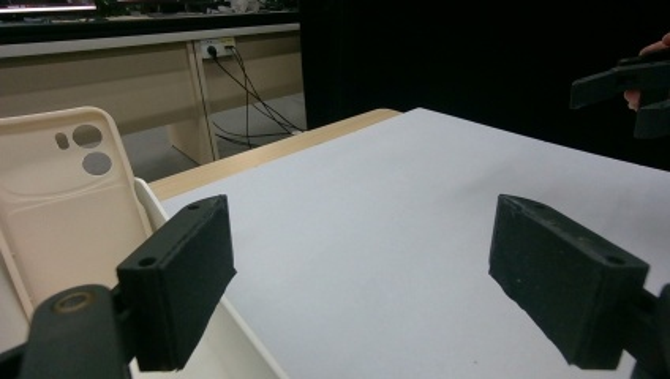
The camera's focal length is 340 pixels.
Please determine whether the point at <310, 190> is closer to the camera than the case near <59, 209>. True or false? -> false
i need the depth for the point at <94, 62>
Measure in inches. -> Roughly 51.7 inches.
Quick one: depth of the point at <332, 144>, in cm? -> Maybe 55.5 centimeters.
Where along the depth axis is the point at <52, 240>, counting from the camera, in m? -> 0.231 meters or so.
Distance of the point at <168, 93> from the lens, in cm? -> The point at <168, 93> sits about 153.4 centimeters away.
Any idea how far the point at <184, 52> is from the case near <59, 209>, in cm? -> Looks like 148.6 centimeters.
